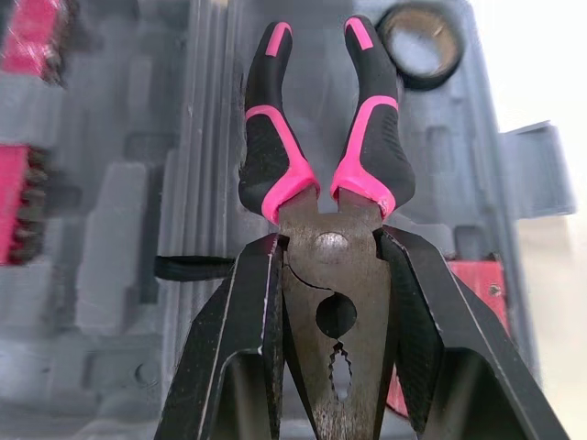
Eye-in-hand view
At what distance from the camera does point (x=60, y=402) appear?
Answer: Maybe 124 millimetres.
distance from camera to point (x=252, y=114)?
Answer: I'd say 116 millimetres.
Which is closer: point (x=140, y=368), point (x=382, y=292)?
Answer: Point (x=382, y=292) is nearer.
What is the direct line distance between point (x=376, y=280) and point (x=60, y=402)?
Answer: ~119 millimetres
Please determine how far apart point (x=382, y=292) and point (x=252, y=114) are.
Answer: I get 71 millimetres.
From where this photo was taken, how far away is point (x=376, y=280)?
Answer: I'd say 79 millimetres.
